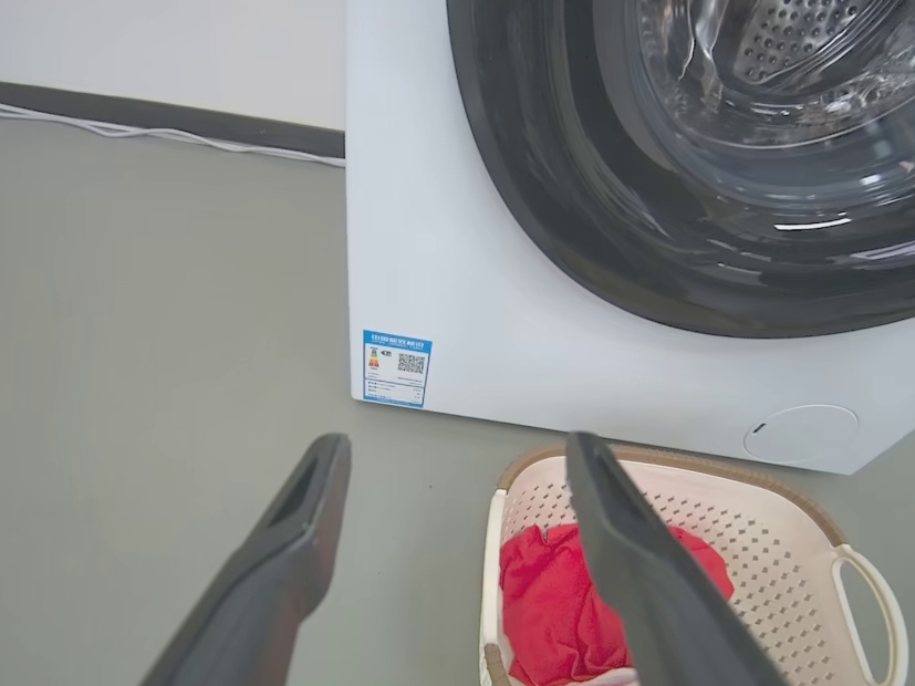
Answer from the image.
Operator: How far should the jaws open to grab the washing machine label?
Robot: Approximately 7 centimetres
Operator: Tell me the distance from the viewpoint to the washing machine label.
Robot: Approximately 56 centimetres
